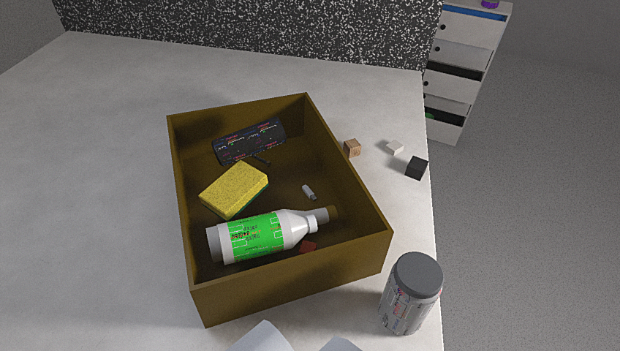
Query: Roughly how much farther back than the jar seen at 410,292 is the block seen at 352,148?
(A) 11.5 cm (B) 34.8 cm (C) 20.0 cm
Result: B
Query: Find the depth of the bottle seen at 262,235.
(A) 55.3 cm (B) 84.7 cm
Result: A
Query: How far is the spot at 334,289 from where the picture was taken?
(A) 60.9 cm (B) 115.5 cm
Result: A
Query: Depth check: which is nearer the camera, the spot at 177,178 or the spot at 183,88?
(A) the spot at 183,88 (B) the spot at 177,178
Result: B
Query: What's the difference between how far the spot at 195,173 is and how far the spot at 224,137 is from the camera?
(A) 17.6 cm (B) 11.1 cm
Result: B
